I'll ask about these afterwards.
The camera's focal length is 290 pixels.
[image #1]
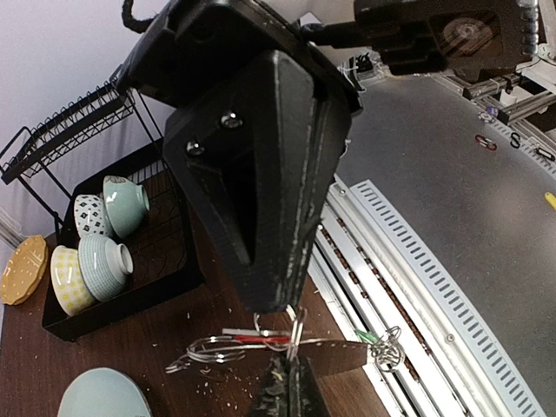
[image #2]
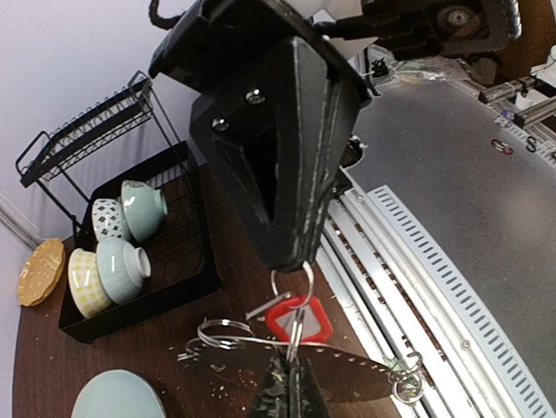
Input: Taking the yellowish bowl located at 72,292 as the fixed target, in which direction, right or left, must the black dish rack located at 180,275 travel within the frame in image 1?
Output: left
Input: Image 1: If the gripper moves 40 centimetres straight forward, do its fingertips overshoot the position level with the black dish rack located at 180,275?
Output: yes
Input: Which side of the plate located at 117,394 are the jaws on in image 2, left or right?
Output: right
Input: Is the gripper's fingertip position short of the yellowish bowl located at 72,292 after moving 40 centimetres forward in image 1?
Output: no
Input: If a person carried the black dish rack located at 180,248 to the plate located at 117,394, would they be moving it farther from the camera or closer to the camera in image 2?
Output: closer
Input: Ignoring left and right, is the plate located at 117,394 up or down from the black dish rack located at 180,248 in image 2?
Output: down
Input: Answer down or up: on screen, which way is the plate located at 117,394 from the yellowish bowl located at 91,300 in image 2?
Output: down
